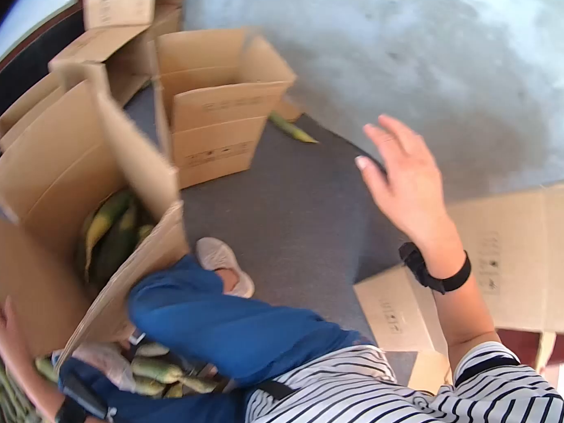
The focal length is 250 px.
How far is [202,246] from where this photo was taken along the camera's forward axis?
2.619 feet

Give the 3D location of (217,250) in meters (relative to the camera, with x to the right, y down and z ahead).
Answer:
(-0.211, 0.121, 0.790)

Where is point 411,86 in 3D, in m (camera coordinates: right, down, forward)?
(0.517, -0.543, 0.867)

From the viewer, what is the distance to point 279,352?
355 mm

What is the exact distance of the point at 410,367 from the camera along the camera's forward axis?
0.908 metres

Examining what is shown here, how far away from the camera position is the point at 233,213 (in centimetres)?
95.4

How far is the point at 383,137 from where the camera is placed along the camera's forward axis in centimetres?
25.4

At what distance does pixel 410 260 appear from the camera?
29.9 centimetres

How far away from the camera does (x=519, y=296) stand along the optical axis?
333mm

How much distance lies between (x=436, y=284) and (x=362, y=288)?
69.2 centimetres

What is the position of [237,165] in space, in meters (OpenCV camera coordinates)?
(-0.170, -0.174, 0.931)

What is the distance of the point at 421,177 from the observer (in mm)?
228

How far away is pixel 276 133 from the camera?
110.8 centimetres
